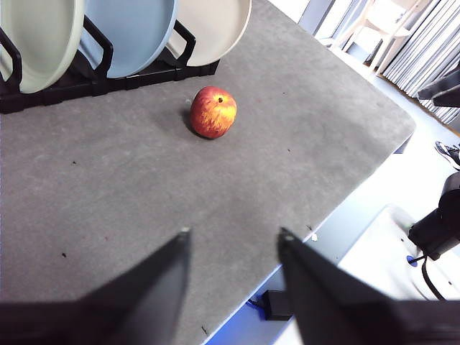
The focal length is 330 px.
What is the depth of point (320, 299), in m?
0.089
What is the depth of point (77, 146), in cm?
41.5
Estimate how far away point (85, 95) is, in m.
0.475
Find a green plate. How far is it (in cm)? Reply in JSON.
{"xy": [37, 40], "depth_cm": 41.7}
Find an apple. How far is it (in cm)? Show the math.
Position in the image: (212, 111)
Opposite edges: (204, 137), (221, 88)
Size in pixels = √((221 - 204)² + (137 - 88)²) = 52 px
Real size ≈ 7.9 cm
Distance = focal length · real size / size in pixels = 330 · 7.9 / 52 = 50.1 cm
